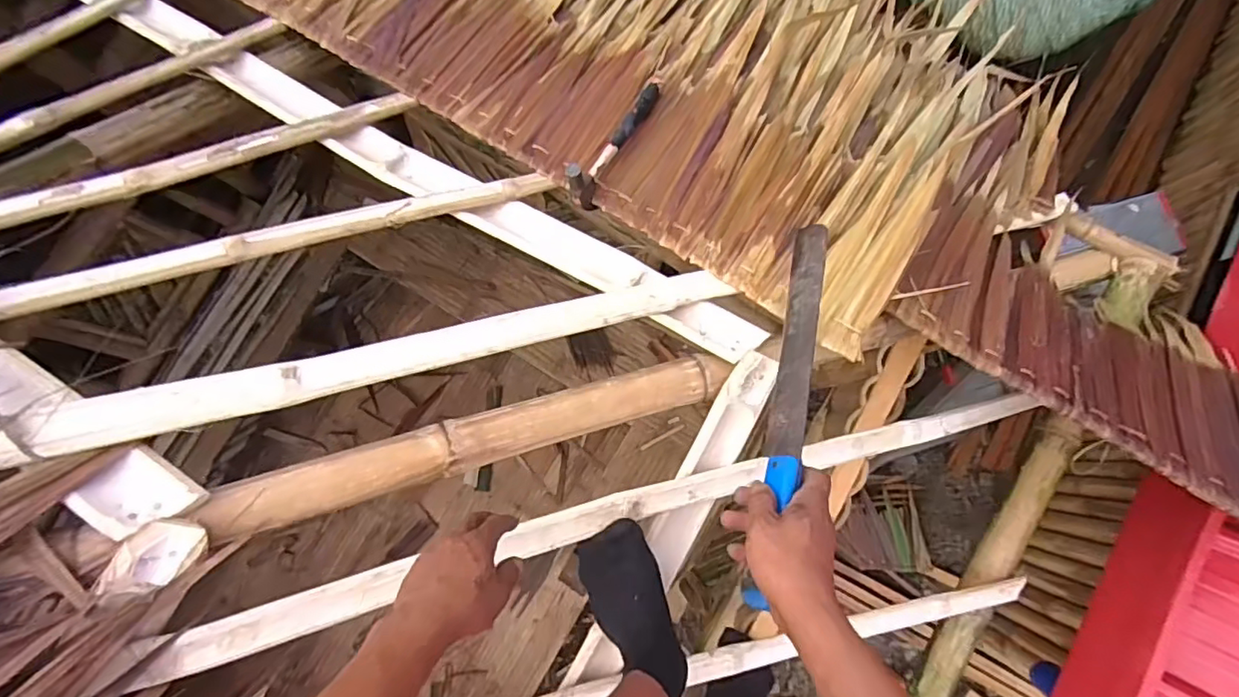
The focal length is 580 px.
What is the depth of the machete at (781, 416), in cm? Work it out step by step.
Edges: (818, 224), (759, 611)
Physical size parallel to the image plane ≈ 35.7 cm
Apparent size = √((818 - 759)² + (611 - 224)²) = 391 px
Distance from the camera = focal length · physical size / apparent size = 580 · 35.7 / 391 = 53.0 cm
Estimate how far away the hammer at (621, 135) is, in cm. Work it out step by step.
Edges: (655, 77), (582, 209)
Physical size parallel to the image plane ≈ 22.3 cm
Apparent size = √((655 - 582)² + (209 - 77)²) = 151 px
Distance from the camera = focal length · physical size / apparent size = 580 · 22.3 / 151 = 85.7 cm
